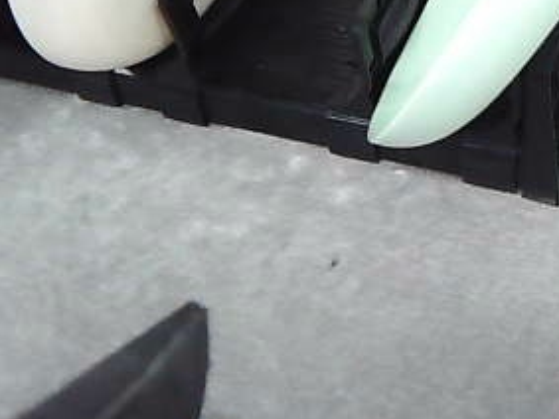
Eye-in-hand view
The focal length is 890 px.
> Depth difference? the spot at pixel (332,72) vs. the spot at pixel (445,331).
Around 85 millimeters
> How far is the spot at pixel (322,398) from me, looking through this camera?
Around 331 millimeters
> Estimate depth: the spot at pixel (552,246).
Around 338 millimeters
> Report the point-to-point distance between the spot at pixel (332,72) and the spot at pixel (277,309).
Around 121 millimeters
